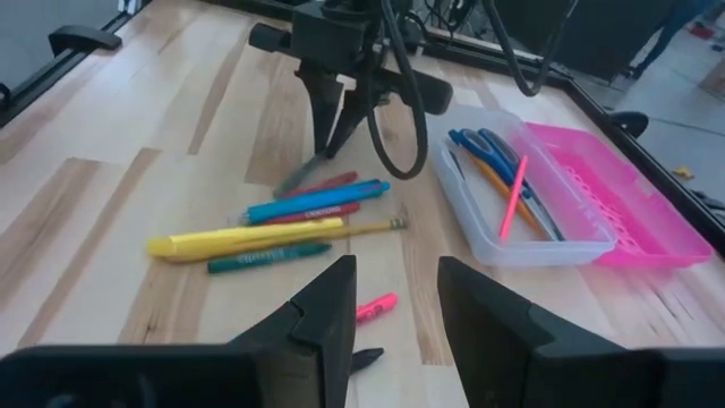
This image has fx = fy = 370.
Point to a pink marker, then give the depth in mm. -> column 376, row 306, 248 millimeters
Give me the depth of pixel column 212, row 323. Use mm. Leave out the unit. -> 218
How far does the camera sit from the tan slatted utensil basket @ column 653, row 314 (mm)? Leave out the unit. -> not in this picture
